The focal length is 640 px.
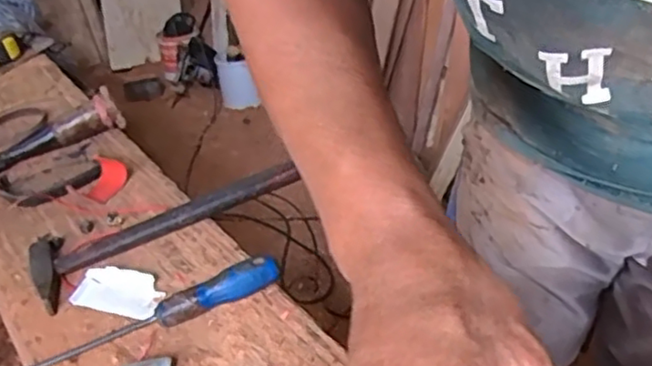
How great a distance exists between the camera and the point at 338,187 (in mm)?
308

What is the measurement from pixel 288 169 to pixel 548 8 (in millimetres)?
397

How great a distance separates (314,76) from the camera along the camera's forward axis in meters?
0.34

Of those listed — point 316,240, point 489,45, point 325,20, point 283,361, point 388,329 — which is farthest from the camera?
point 316,240

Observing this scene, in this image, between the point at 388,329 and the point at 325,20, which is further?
the point at 325,20

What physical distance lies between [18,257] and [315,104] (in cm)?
44.7

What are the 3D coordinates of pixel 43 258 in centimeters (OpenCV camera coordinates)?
(-26.4, 6.9, 60.3)

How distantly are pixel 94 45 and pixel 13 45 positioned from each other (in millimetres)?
1806

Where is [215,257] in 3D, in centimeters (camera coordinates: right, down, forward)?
(-10.4, 6.9, 60.8)

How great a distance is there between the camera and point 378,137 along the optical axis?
12.44 inches

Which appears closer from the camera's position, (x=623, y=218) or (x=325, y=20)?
(x=325, y=20)

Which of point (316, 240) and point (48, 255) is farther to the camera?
point (316, 240)

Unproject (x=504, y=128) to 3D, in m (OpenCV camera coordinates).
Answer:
(0.163, -0.050, 0.579)

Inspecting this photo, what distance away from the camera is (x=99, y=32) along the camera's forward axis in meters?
2.74

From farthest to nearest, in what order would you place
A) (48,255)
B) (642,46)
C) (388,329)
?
(48,255)
(642,46)
(388,329)

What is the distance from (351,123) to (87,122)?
22.35 inches

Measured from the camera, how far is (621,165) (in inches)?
19.32

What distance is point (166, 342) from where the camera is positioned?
528 mm

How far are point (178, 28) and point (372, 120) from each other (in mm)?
2571

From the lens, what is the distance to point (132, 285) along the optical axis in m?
0.58

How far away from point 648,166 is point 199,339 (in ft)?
1.23

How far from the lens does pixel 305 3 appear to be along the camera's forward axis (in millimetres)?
361

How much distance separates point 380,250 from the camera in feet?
0.93
